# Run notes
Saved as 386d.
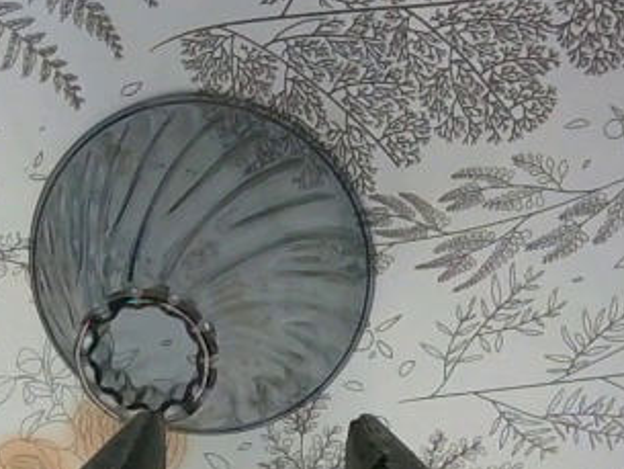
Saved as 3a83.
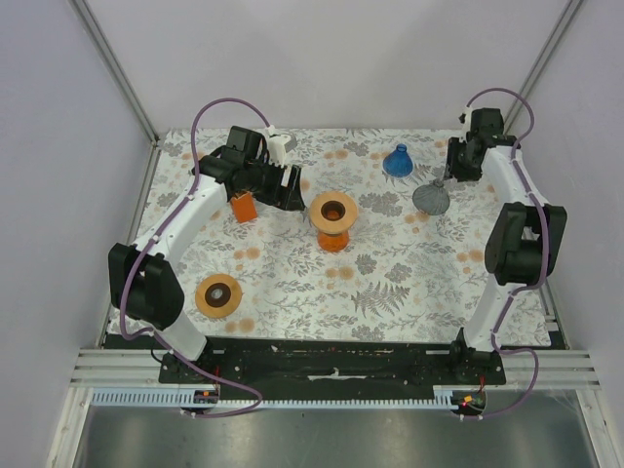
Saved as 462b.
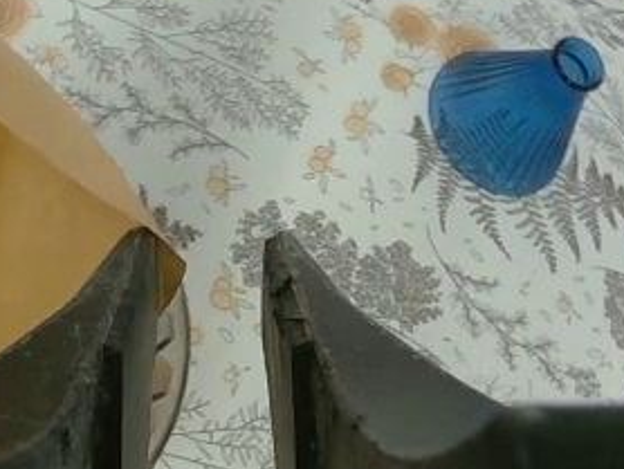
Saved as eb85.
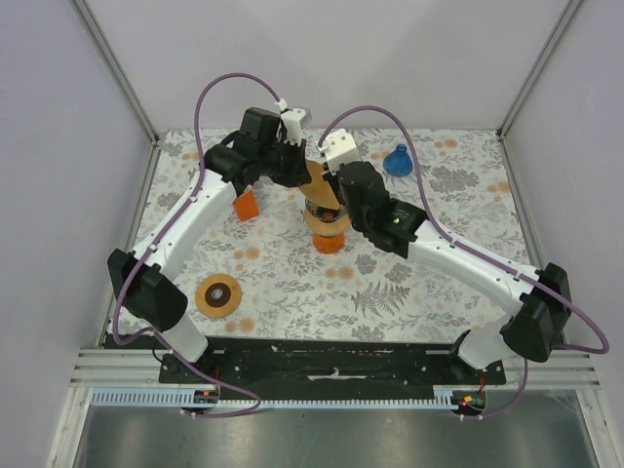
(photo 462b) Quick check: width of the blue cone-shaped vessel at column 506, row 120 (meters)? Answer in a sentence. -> The blue cone-shaped vessel at column 506, row 120 is approximately 0.081m in width.
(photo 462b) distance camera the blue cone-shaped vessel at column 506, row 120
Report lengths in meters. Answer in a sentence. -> From where the picture was taken, the blue cone-shaped vessel at column 506, row 120 is about 0.492m away.
